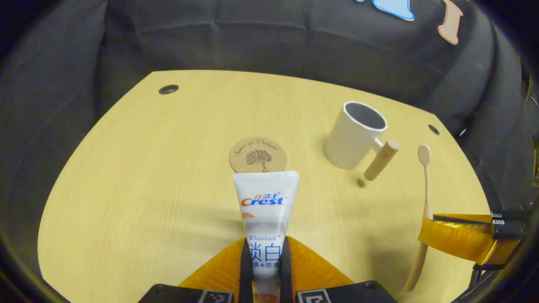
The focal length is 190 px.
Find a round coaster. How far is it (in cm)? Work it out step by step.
Position in the image: (256, 155)
Endpoints: (229, 154), (285, 154)
Apparent size = 285 - 229 = 56 px
Actual size ≈ 9.8 cm
Distance from the camera = focal length × actual size / apparent size = 190 × 9.8 / 56 = 33.3 cm
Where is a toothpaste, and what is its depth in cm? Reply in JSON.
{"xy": [269, 219], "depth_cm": 11.8}
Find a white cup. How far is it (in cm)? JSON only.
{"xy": [359, 125], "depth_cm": 25.8}
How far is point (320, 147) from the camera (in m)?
0.365
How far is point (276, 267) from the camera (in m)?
0.106
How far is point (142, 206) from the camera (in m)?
0.236
